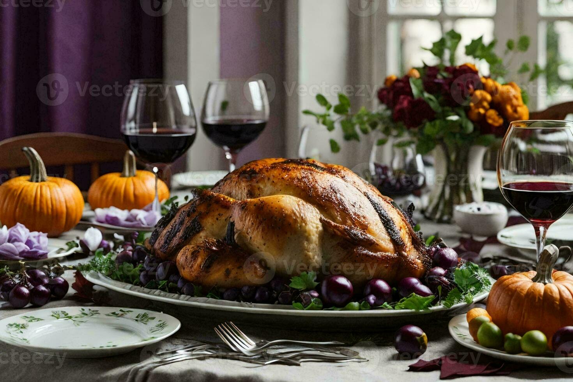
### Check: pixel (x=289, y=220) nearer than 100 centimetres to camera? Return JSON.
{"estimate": false}

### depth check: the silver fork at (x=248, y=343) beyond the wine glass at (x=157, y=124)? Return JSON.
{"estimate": false}

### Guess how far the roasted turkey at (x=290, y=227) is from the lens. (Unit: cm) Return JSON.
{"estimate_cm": 125.8}

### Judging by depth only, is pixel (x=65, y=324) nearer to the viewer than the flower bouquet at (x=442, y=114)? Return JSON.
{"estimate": true}

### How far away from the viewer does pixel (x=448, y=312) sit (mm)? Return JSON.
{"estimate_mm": 1232}

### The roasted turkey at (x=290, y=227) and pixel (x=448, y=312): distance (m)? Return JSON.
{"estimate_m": 0.223}

